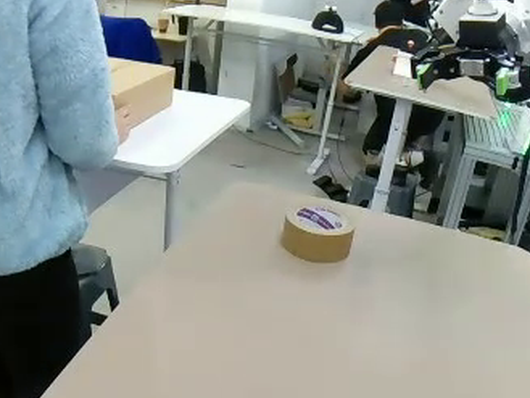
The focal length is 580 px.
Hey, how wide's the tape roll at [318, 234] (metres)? Best guess: 0.107 metres.
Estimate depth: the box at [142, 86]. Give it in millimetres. 1251 millimetres or so.
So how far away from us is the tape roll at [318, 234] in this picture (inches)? The tape roll at [318, 234] sits about 33.8 inches away.
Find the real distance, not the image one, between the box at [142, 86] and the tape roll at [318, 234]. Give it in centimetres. About 66.2 centimetres.
